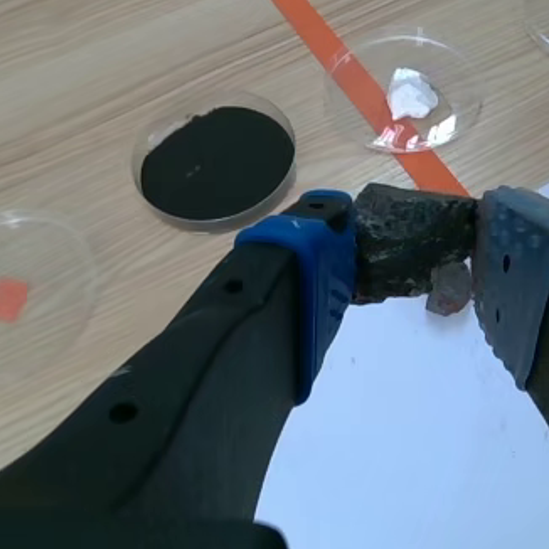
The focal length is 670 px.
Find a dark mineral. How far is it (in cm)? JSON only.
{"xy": [403, 243], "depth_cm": 14.5}
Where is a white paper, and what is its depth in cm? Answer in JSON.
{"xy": [484, 445], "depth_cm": 28.4}
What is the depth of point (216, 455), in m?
0.088
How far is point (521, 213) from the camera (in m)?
0.127
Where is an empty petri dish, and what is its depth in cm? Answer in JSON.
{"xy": [0, 293], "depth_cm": 33.0}
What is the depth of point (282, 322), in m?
0.112
